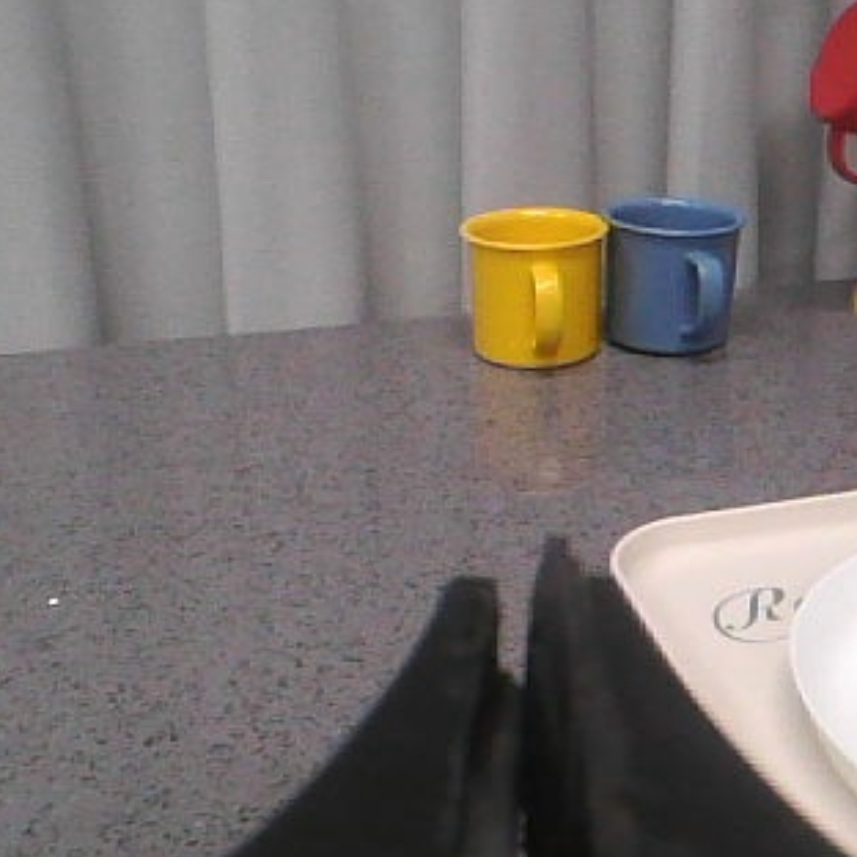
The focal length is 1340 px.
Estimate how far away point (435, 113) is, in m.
0.76
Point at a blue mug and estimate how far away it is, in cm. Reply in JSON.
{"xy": [674, 245], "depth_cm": 68.5}
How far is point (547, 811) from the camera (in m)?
0.10
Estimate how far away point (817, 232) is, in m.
0.84
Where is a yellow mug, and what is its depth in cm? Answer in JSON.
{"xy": [531, 254], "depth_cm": 66.6}
